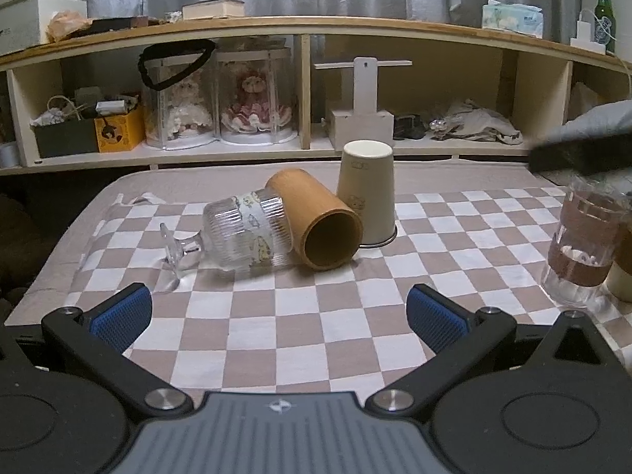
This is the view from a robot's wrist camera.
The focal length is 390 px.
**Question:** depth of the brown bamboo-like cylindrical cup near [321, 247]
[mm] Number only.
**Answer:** 406

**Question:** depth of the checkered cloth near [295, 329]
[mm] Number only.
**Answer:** 318

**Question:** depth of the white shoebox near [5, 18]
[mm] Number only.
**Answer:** 663

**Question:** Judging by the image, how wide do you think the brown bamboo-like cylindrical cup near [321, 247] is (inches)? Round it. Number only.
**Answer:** 2

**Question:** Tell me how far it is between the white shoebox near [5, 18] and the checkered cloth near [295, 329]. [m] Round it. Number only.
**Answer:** 0.91

